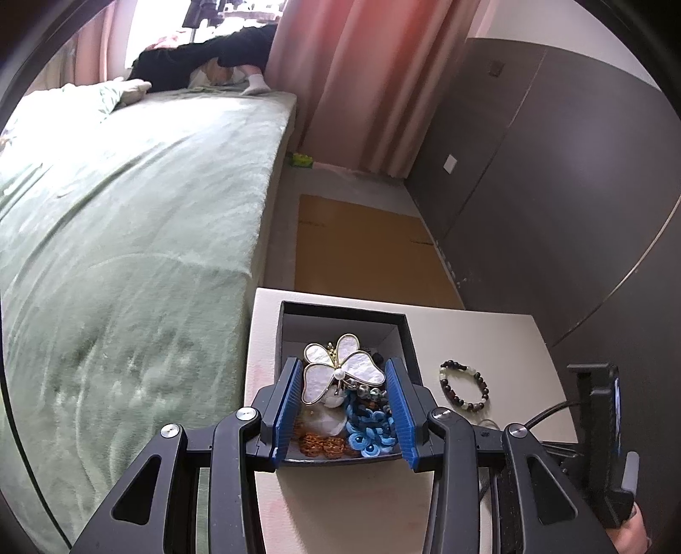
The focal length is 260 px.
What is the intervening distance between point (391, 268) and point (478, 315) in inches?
28.68

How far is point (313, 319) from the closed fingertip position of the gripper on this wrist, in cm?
8.5

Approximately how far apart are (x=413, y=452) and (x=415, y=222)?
1.424 metres

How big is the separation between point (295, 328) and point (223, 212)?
0.756 ft

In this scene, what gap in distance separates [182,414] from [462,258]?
115.4 cm

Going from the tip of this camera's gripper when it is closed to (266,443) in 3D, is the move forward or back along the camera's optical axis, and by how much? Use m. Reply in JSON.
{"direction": "back", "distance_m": 0.065}

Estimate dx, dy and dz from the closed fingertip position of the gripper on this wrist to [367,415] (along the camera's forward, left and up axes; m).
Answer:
(0.053, -0.019, -0.054)

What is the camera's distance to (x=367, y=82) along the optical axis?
1.051 m

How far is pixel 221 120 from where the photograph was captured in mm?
605

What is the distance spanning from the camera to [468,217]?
3.416 feet

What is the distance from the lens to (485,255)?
937 millimetres

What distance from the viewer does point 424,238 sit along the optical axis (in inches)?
50.33

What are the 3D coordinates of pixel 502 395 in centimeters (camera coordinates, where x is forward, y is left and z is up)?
(26.6, -19.8, -12.2)

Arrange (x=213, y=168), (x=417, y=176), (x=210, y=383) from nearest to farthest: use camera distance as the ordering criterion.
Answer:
(x=210, y=383), (x=213, y=168), (x=417, y=176)

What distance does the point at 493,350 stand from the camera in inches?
12.08

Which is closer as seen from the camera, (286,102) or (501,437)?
(501,437)

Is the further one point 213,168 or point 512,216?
point 512,216

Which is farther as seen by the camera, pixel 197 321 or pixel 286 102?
pixel 286 102

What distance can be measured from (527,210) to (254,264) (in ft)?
2.963

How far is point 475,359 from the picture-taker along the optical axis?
0.290m

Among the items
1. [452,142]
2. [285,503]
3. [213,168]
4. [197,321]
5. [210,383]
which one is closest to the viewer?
[285,503]

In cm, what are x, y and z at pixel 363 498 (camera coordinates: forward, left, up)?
(16.5, -1.7, -16.2)

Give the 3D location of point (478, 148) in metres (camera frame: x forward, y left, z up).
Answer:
(0.946, -0.624, 0.682)

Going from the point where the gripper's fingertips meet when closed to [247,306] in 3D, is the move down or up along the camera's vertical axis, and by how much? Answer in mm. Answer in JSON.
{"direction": "up", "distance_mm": 25}

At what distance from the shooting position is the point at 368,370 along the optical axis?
124 mm

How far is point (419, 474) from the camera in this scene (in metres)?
0.188

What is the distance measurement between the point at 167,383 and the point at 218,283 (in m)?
0.121
